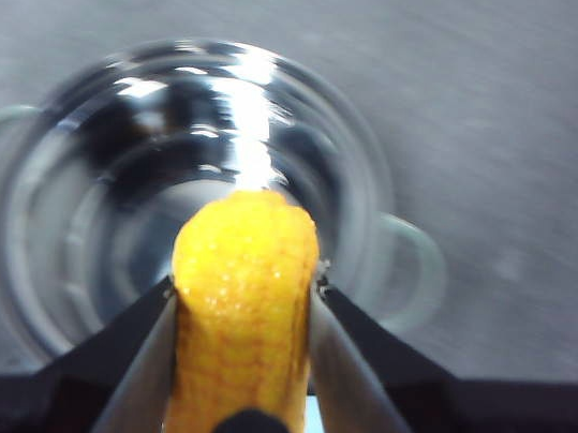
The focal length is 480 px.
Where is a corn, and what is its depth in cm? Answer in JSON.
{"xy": [246, 253], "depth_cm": 11.4}
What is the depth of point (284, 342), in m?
0.112
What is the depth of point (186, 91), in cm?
34.6
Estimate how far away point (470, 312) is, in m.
0.385
